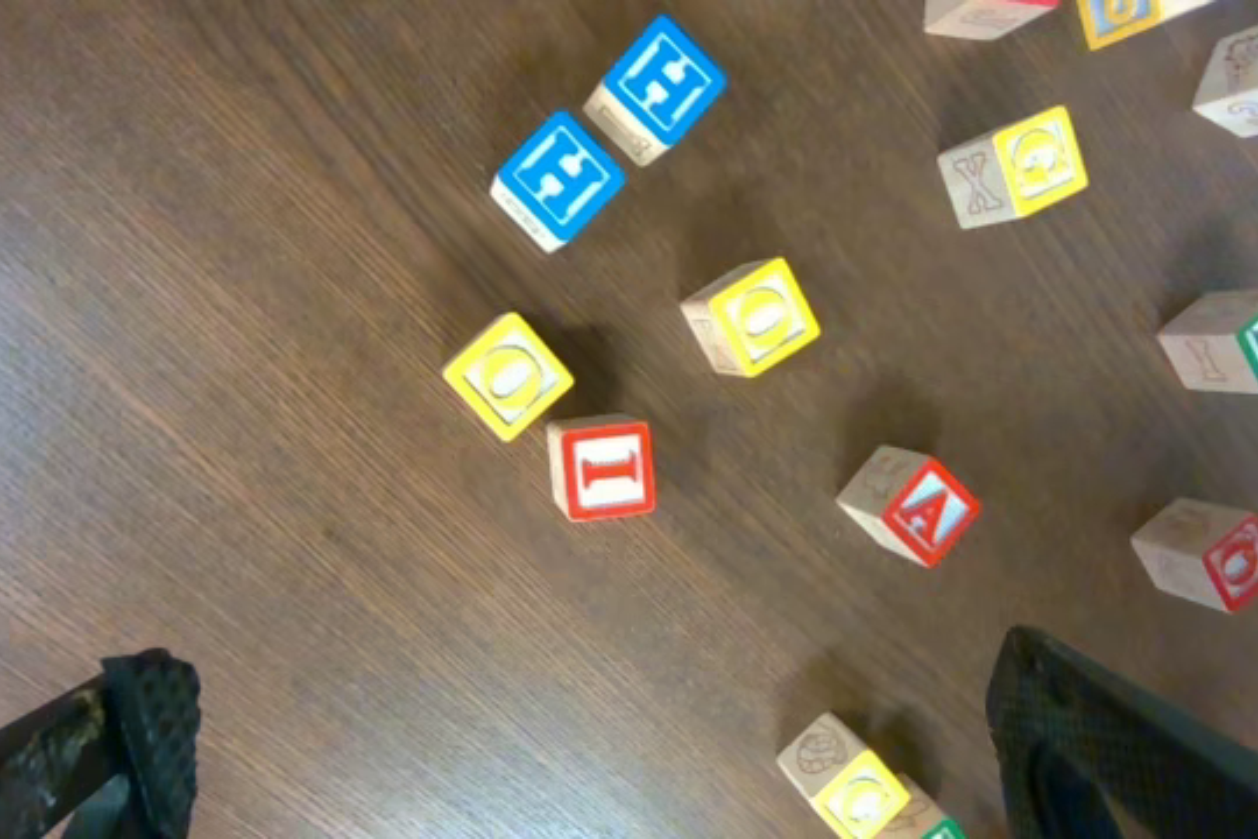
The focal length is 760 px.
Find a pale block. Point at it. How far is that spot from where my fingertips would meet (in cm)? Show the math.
Where the fingertips would meet: pixel (561, 689), depth: about 9.5 cm
Pale block: pixel (1203, 546), depth: about 29.7 cm
Ahead = object depth - fingertip depth = 29.7 - 9.5 = 20.2 cm
Right of the fingertips: about 25.3 cm
Down from the fingertips: about 1.6 cm
Straight-line distance = sqrt(ahead^2 + right^2 + down^2) = sqrt(20.2^2 + 25.3^2 + 1.6^2) = 32.4 cm
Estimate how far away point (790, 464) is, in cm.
29.2
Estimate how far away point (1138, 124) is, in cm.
30.3
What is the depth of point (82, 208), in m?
0.241
